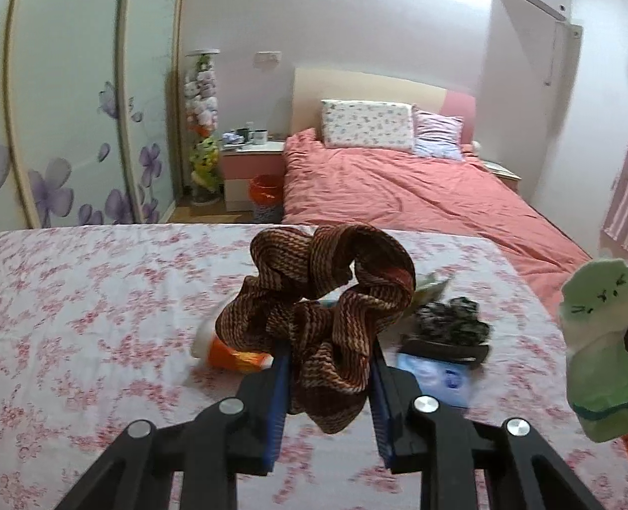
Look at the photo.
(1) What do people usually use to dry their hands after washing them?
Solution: A towel.
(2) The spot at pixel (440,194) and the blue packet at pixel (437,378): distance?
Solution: about 1.41 m
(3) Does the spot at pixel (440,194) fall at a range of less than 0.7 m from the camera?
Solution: no
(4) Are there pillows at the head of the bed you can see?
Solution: Yes, there are.
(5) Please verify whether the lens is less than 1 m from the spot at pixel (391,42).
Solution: no
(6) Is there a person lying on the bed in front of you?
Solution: No, nobody is there.
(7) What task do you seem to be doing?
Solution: I seem to be picking up a scrunchie from a table with a floral cloth.
